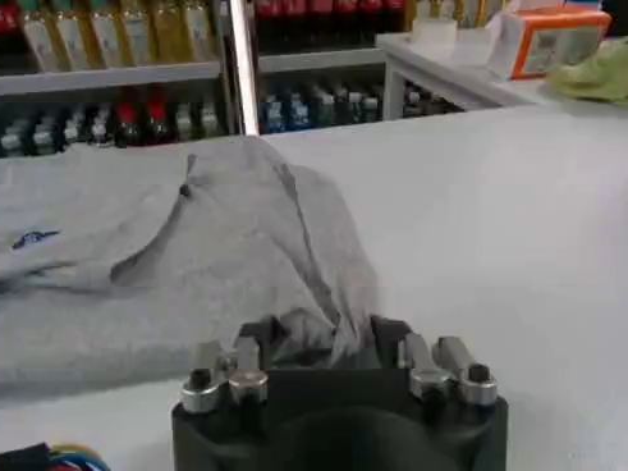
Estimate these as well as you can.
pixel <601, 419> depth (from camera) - 19 cm
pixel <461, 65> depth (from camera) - 76 cm
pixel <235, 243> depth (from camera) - 29 cm
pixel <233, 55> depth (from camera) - 101 cm
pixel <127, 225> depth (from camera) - 30 cm
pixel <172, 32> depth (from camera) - 106 cm
